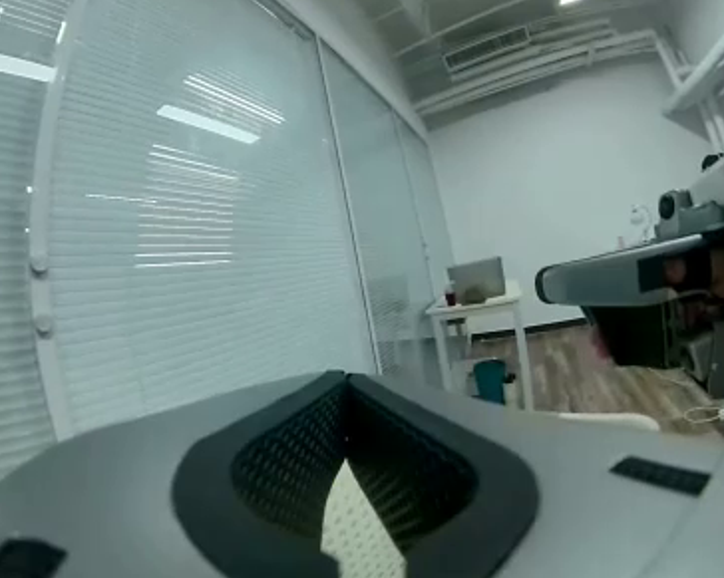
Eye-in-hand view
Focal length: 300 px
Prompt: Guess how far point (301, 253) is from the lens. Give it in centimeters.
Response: 98.3 cm

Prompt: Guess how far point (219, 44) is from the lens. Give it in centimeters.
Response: 68.5 cm

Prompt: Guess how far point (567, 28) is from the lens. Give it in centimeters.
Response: 202.8 cm

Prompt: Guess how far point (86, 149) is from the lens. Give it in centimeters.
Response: 40.2 cm

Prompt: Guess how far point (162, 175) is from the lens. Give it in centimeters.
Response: 55.7 cm

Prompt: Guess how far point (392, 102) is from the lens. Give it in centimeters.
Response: 218.5 cm

